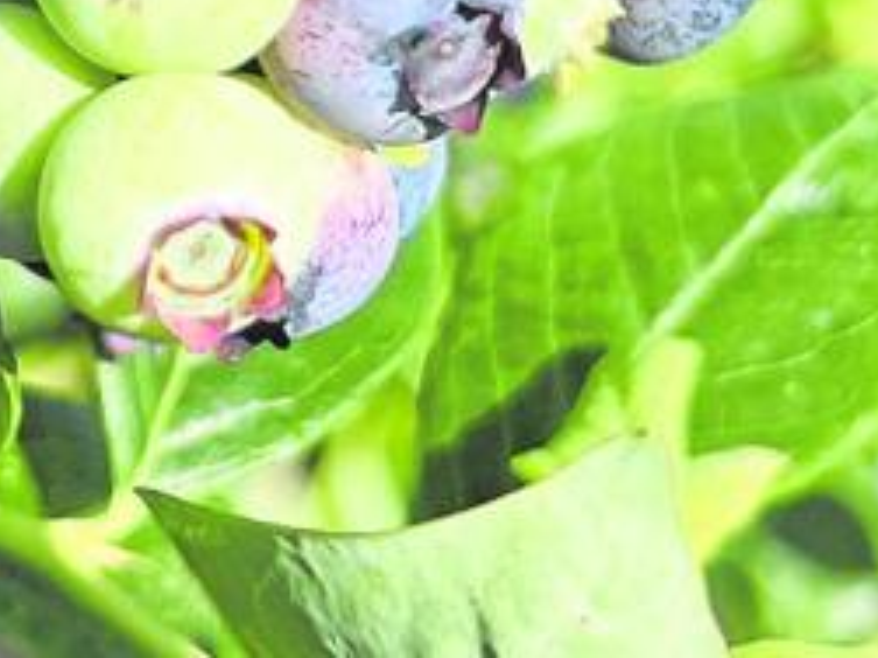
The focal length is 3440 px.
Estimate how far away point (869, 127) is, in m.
0.190
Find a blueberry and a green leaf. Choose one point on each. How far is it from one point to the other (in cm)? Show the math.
Blueberry: at (211, 215), depth ≈ 14.3 cm
Green leaf: at (711, 267), depth ≈ 18.7 cm
Offset in the image plane ≈ 3.1 cm
Depth offset = 18.7 − 14.3 = 4.4 cm
Straight-line distance = √(offset in the image plane² + depth offset²) = √(3.1² + 4.4²) = 5.4 cm
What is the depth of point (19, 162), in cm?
14.7
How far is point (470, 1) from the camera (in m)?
0.143
